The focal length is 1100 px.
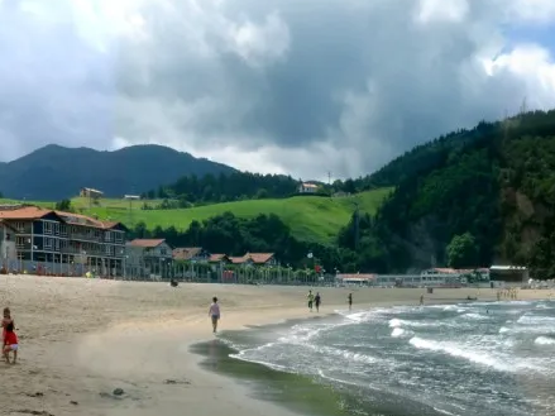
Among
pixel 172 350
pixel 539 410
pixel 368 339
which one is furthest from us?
pixel 368 339

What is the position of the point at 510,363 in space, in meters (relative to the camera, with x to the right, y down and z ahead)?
(4.22, 2.87, 20.00)

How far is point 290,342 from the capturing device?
96.7 feet

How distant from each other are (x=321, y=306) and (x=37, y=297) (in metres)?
21.6

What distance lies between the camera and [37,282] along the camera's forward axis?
172 ft

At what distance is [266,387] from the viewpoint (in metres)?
16.5

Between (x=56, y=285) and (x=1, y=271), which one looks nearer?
(x=56, y=285)

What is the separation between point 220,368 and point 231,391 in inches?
173

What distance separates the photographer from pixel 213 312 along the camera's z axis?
31887mm

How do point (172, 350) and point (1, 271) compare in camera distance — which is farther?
point (1, 271)

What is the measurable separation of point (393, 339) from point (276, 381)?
12.1m

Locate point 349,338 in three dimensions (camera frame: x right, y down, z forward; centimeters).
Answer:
(204, 353, 3067)

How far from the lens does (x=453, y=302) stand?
67.5 metres

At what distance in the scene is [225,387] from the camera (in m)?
16.2

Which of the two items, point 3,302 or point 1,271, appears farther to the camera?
point 1,271

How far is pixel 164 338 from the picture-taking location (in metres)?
28.9

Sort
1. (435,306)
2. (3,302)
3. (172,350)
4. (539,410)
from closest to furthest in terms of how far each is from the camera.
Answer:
(539,410) → (172,350) → (3,302) → (435,306)

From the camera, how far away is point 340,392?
1565 cm

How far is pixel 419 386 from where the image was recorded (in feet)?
54.3

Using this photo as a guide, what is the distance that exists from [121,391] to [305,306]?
46.3 m

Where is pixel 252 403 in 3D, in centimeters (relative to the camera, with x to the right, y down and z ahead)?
(-21, 239, 1413)

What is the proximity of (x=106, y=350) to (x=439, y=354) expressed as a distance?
6.32 metres

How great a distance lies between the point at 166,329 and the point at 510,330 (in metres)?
9.71
